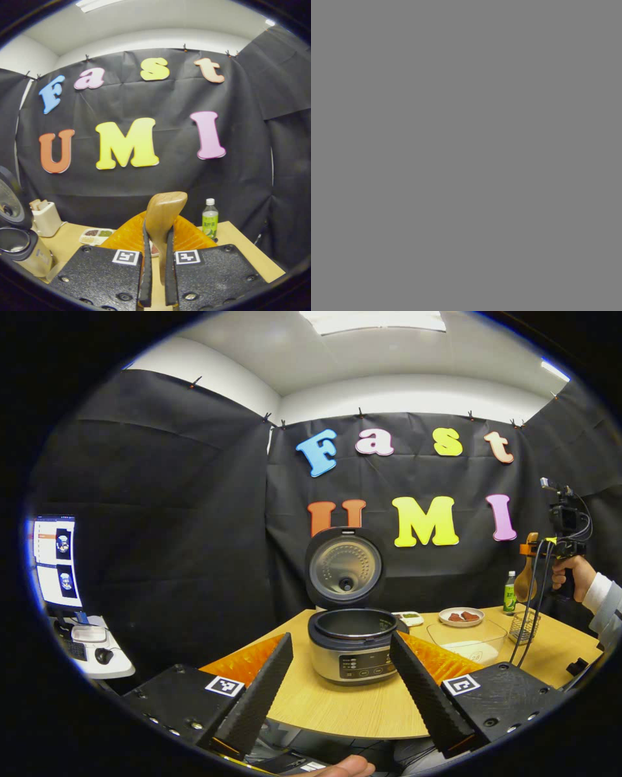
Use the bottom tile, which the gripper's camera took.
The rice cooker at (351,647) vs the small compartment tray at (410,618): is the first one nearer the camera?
yes
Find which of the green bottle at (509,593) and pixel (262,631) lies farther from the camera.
pixel (262,631)
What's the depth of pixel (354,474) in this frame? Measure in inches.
42.8 inches
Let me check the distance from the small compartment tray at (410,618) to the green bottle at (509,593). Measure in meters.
0.467 meters
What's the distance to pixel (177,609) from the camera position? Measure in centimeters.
75.1 centimeters
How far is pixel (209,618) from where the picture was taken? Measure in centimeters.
86.3 centimeters
